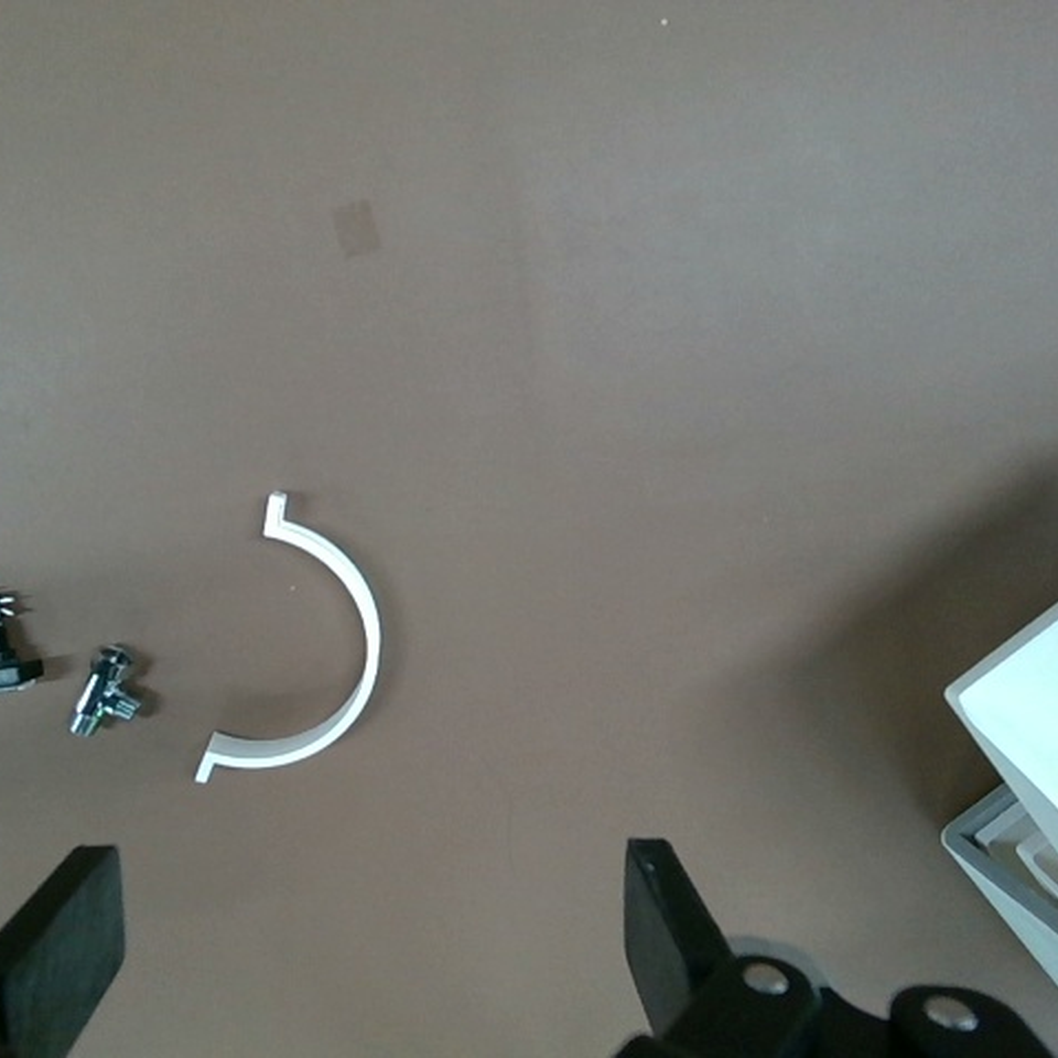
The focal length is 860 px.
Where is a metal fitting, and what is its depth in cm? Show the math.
Position in the image: (106, 688)
Opposite edges: (101, 725), (127, 652)
Size in pixels = sqrt((127 - 101)^2 + (725 - 652)^2) = 77 px
Real size ≈ 5.0 cm
Distance from the camera = focal length * real size / size in pixels = 860 * 5.0 / 77 = 55.8 cm
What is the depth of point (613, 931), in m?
0.601
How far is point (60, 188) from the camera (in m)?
0.503
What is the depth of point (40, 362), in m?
0.520
